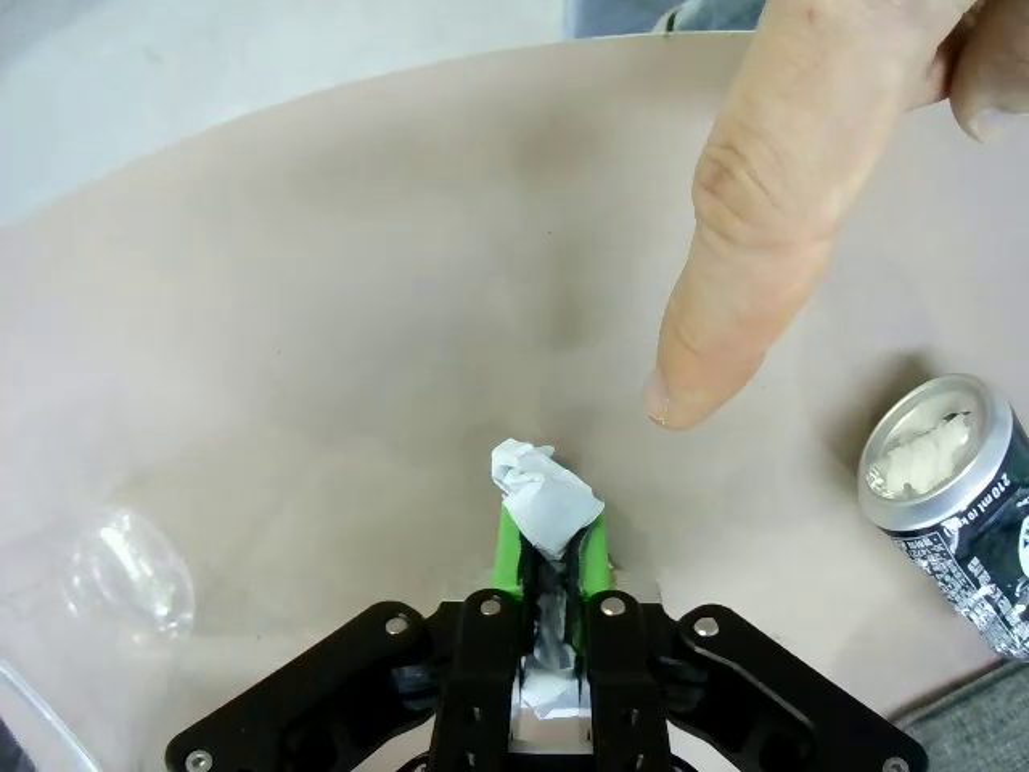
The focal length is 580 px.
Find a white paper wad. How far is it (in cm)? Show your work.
Location: (545, 494)
Endpoints: (494, 449), (576, 531)
Size in pixels = √((576 − 494)² + (531 − 449)²) = 116 px
Physical size ≈ 3.0 cm
Distance from the camera = focal length × physical size / size in pixels = 580 × 3.0 / 116 = 15.0 cm
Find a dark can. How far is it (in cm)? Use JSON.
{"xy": [949, 504], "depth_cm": 11.1}
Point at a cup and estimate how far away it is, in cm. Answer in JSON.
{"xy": [113, 584], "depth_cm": 17.3}
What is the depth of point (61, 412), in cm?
15.7
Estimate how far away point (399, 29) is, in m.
0.129
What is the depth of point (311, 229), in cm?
14.2
